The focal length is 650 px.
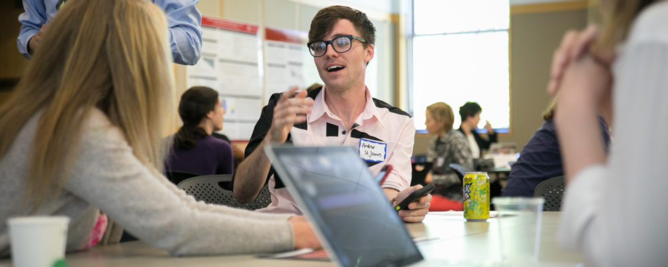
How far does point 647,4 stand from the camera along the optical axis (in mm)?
835

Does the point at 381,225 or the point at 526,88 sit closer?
the point at 381,225

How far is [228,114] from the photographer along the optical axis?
295 inches

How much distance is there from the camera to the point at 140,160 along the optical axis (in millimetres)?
1296

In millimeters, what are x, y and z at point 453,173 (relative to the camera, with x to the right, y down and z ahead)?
(1161, 387, 6340)

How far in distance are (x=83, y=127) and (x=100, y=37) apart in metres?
0.21

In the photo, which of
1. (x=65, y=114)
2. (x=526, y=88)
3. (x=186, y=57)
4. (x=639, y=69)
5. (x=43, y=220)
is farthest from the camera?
(x=526, y=88)

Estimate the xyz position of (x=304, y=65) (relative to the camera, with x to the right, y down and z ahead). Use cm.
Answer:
(-39, -93, 884)

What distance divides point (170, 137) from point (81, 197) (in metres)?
0.60

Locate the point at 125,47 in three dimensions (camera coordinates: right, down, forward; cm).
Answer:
(-42, -17, 130)

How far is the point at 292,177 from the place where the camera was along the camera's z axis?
953 millimetres

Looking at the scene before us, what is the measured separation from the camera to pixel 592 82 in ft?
2.84

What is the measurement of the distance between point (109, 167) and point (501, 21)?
10.2 meters

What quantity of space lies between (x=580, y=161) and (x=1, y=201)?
1034mm

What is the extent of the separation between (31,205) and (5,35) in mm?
4976

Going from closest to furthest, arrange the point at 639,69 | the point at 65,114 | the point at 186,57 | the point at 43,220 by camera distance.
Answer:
the point at 639,69 < the point at 43,220 < the point at 65,114 < the point at 186,57

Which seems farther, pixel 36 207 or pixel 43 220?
pixel 36 207

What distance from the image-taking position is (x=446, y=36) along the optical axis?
1105 centimetres

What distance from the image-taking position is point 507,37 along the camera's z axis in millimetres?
10695

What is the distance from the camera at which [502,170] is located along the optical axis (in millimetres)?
6352

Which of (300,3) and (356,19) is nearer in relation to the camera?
(356,19)

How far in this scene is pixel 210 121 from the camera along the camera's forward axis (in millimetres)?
4316

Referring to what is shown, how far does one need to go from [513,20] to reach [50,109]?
1021cm
